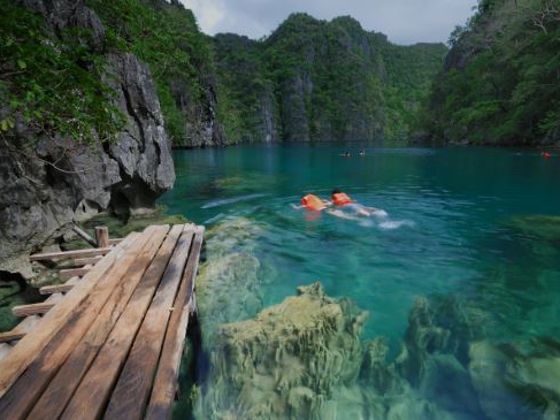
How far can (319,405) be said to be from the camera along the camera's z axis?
370 centimetres

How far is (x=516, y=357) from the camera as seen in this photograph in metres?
4.13

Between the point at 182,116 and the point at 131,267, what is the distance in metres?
49.4

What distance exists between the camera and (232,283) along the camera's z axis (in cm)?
648

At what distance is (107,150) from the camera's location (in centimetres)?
907

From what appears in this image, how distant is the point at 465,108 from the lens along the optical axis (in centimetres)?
5656

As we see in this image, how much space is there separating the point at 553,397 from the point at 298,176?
20.2m

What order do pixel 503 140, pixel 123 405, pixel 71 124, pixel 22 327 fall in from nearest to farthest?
pixel 123 405, pixel 22 327, pixel 71 124, pixel 503 140

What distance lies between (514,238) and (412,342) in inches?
225

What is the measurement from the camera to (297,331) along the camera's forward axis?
4610mm

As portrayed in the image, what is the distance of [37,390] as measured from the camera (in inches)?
102

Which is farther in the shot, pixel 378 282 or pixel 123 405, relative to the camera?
pixel 378 282

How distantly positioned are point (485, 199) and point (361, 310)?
34.9ft

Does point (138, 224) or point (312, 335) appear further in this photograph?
point (138, 224)

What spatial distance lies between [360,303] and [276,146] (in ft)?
231

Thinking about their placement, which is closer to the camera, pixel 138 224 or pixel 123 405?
pixel 123 405

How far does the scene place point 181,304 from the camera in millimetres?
3954

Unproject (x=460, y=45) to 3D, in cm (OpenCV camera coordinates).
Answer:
(3841, -3489, 6970)

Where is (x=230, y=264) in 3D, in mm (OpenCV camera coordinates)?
(-1029, 1143, 7196)

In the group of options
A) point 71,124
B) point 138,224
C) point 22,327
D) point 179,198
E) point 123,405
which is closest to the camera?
point 123,405

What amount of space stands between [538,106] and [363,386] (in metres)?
47.1

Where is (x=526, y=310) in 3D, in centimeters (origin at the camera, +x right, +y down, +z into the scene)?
(392, 159, 517)

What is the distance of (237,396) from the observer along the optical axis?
12.6 feet
